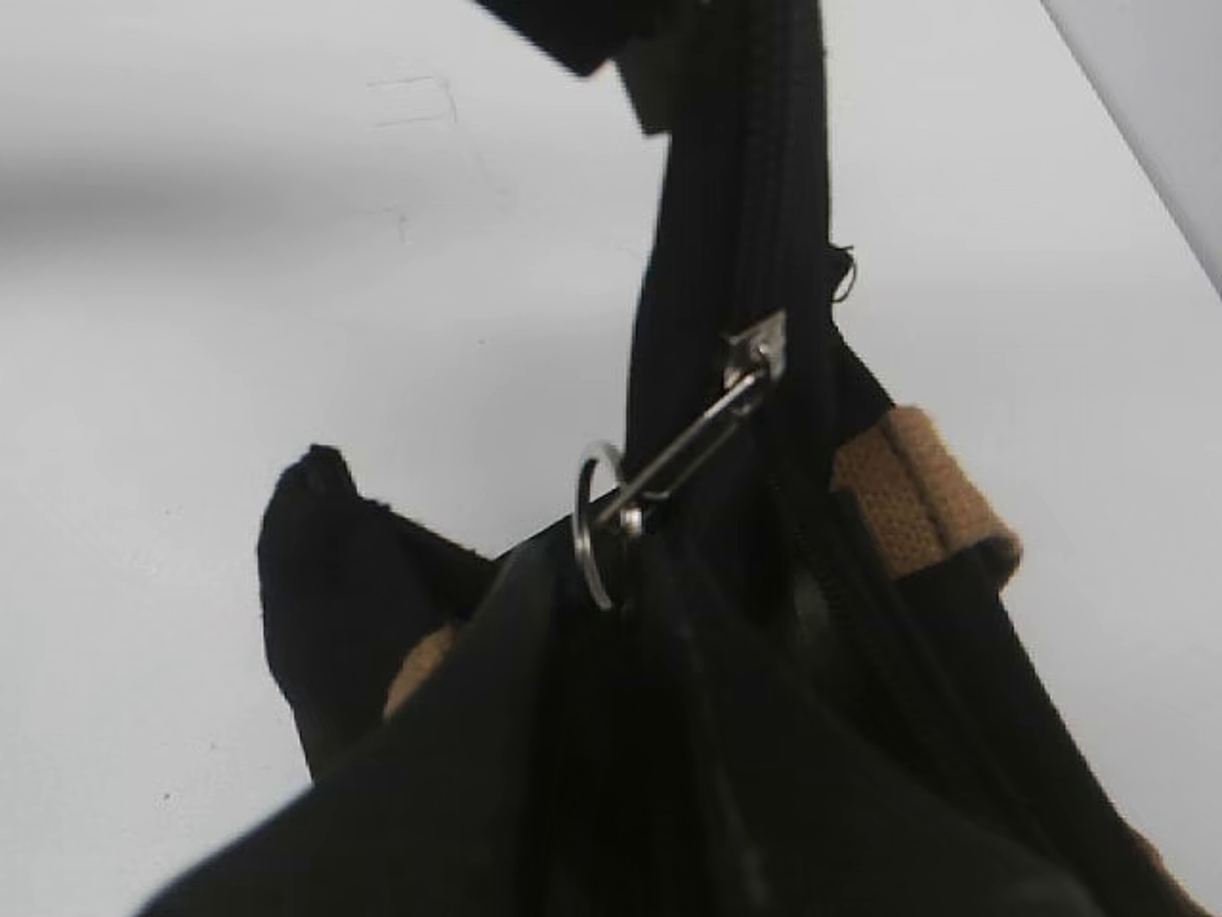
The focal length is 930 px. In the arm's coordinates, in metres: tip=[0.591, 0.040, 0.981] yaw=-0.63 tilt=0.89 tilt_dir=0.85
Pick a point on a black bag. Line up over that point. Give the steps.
Black bag: at (701, 711)
Where the gripper would land: (527, 779)
Error right in the image ~ 0.004 m
Error up in the image ~ -0.017 m (as if seen from straight overhead; perspective puts the point's pixel above the landing spot)
Image right, in the arm's axes = (cos(yaw), sin(yaw)) = (cos(-0.63), sin(-0.63)) = (0.808, -0.589)
Image up, in the arm's axes = (-sin(yaw), cos(yaw)) = (0.589, 0.808)
Move = error right * image right + error up * image up = 0.004 * (0.808, -0.589) + (-0.017) * (0.589, 0.808) = (-0.007, -0.016) m
New position = tip + move = (0.591, 0.040) + (-0.007, -0.016) = (0.584, 0.024) m
Distance to move = sqrt((-0.007)**2 + (-0.016)**2) = 0.017 m
Lined up before moving (within 0.02 m)? 0.017 < 0.02, so yes
